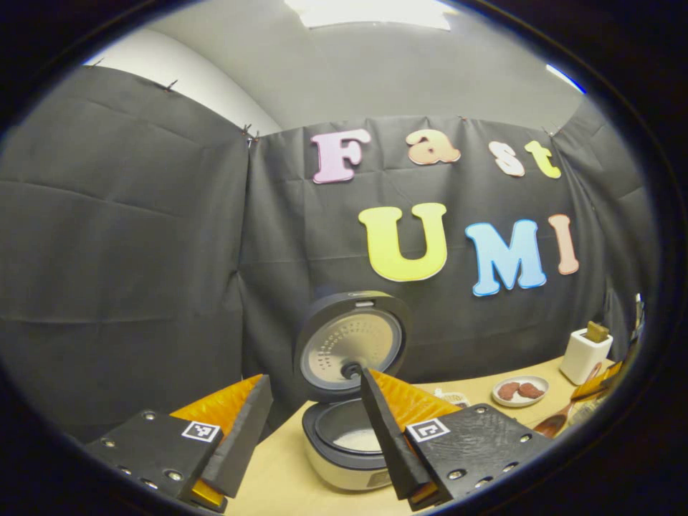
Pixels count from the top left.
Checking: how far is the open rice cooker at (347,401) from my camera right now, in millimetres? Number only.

405

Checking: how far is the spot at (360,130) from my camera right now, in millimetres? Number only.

1133

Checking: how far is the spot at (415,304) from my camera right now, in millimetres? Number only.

885

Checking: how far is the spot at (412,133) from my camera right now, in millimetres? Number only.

1059

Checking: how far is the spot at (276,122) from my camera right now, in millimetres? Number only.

3305

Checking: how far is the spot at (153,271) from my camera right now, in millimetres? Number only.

596

